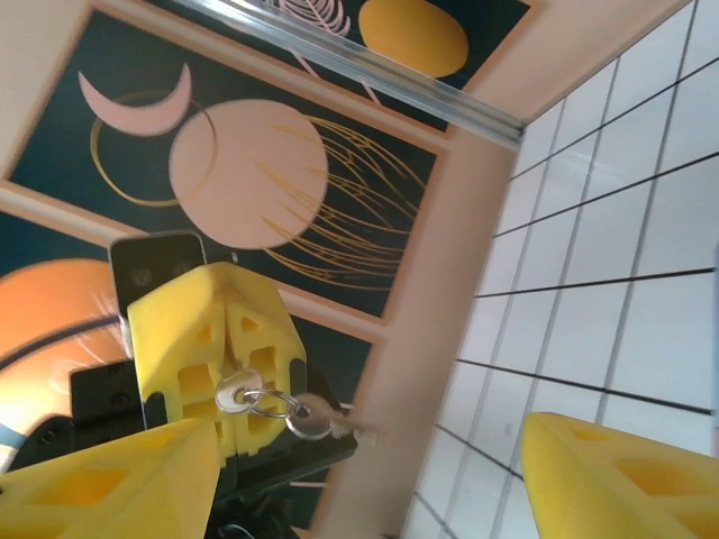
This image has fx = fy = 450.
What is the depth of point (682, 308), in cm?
32.6
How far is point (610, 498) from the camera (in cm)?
6.1
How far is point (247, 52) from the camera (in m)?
0.738
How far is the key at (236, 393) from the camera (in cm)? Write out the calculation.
Physical size ≈ 1.5 cm
Opposite edges: (216, 403), (262, 381)
Size in the image = √((262 - 216)² + (403 - 381)²) = 51 px
Depth = focal length · physical size / size in the image = 450 · 1.5 / 51 = 13.2 cm
